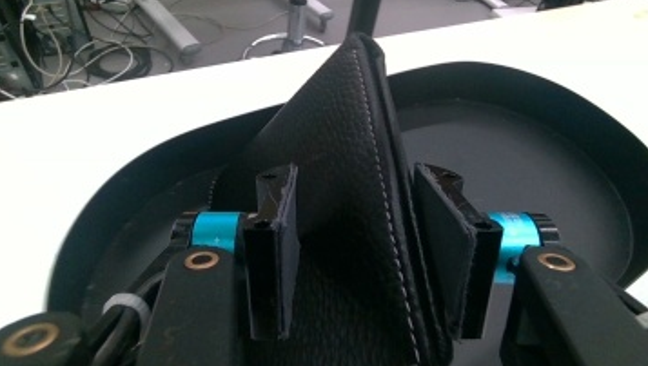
**Question:** Which is at less depth: the surface at column 592, row 169 or the surface at column 39, row 178?
**Answer:** the surface at column 39, row 178

**Question:** How far off is the surface at column 342, row 332 from the surface at column 48, row 223?
**Answer:** 16 cm

**Question:** Let me check the distance from the surface at column 39, row 178 to the surface at column 592, row 169.
**Answer:** 31 cm

**Question:** Let me know the depth of the surface at column 498, row 6.
**Answer:** 195 cm

**Question:** How much distance separates the camera from the surface at column 391, row 285?
**Answer:** 9 cm

**Question:** In terms of distance to the camera, which is greater: the surface at column 209, row 2 or the surface at column 342, row 332?
**Answer:** the surface at column 209, row 2

**Question:** Check: the surface at column 48, row 223 nearer than 8 cm to camera?
**Answer:** no

